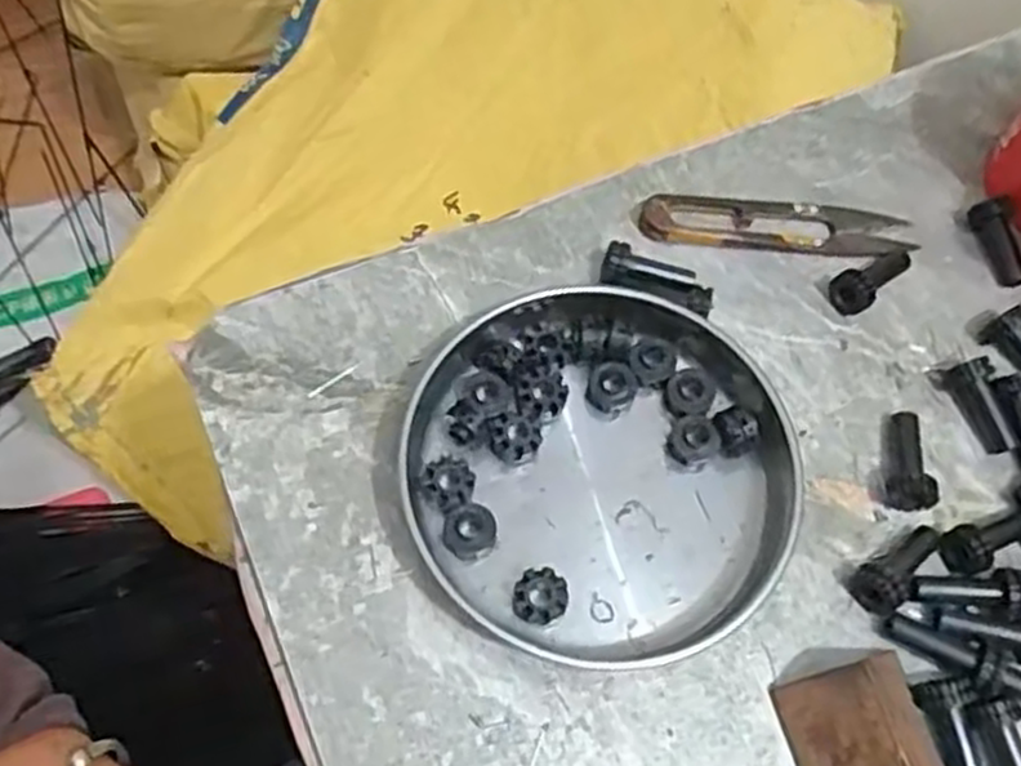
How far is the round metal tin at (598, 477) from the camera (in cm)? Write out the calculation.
Edges: (397, 472), (802, 472)
True span ≈ 15.2 cm
Apparent span = 802 - 397 = 405 px
Focal length ≈ 930 px
Depth = focal length * true span / apparent span = 930 * 15.2 / 405 = 34.9 cm
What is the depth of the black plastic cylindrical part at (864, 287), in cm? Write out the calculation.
Edges: (832, 305), (909, 254)
True span ≈ 3.9 cm
Apparent span = sqrt((909 - 832)^2 + (305 - 254)^2) = 92 px
Depth = focal length * true span / apparent span = 930 * 3.9 / 92 = 39.4 cm
